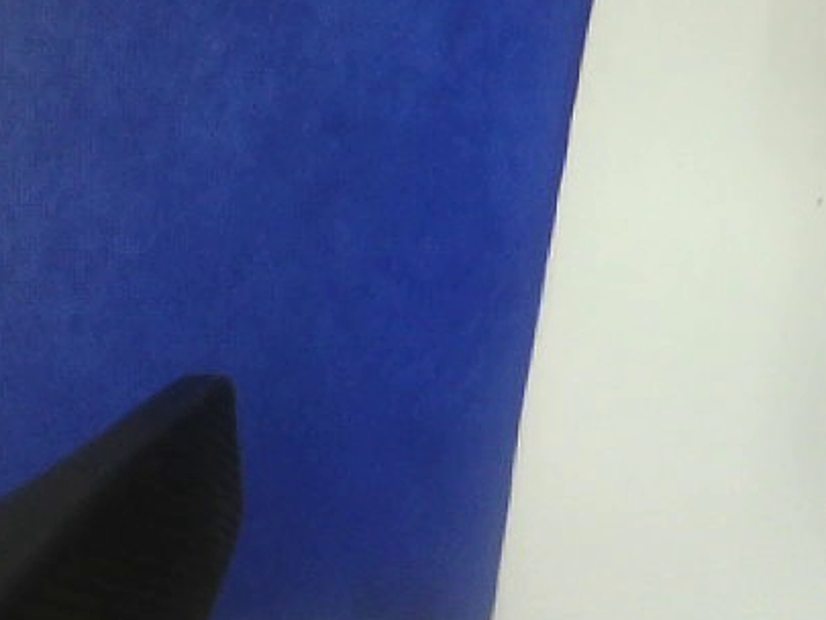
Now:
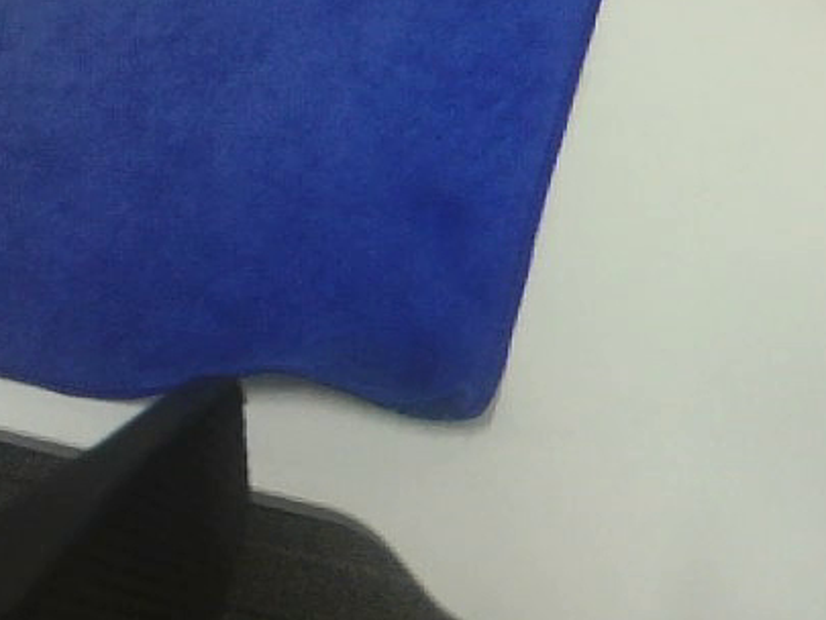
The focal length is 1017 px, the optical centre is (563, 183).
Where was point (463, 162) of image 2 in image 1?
[440, 391]
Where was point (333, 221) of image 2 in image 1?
[332, 464]
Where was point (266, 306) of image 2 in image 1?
[288, 556]
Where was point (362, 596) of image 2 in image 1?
hidden
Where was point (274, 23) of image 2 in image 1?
[246, 233]
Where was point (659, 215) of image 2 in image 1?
[618, 439]
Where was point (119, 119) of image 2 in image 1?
[125, 360]
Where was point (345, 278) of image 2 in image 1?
[350, 524]
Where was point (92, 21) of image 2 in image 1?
[76, 242]
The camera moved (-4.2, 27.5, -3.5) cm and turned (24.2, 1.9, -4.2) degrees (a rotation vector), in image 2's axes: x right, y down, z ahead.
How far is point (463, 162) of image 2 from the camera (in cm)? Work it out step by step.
In image 1: (440, 391)
Lens distortion: small
With the camera's turn undone = (440, 391) rotated by (-24.2, -1.9, 4.2) degrees = (340, 903)
Shift in y = 903 - 162 = 741 px
Pixels from centre = 903 - 183 = 720 px
Depth = (focal length * move down - pixels from centre * move ahead) / shift = (1017 * 27.5 - 720 * (-3.5)) / 741 = (27967.5 - (-2520)) / 741 = 30487.5 / 741 = 41.1 cm
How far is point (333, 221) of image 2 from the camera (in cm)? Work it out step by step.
In image 1: (332, 464)
Lens distortion: small
With the camera's turn undone = (332, 464) rotated by (-24.2, -1.9, 4.2) degrees = (190, 1005)
Shift in y = 1005 - 221 = 784 px
Pixels from centre = 1005 - 183 = 822 px
Depth = (focal length * move down - pixels from centre * move ahead) / shift = (1017 * 27.5 - 822 * (-3.5)) / 784 = (27967.5 - (-2877)) / 784 = 30844.5 / 784 = 39.3 cm
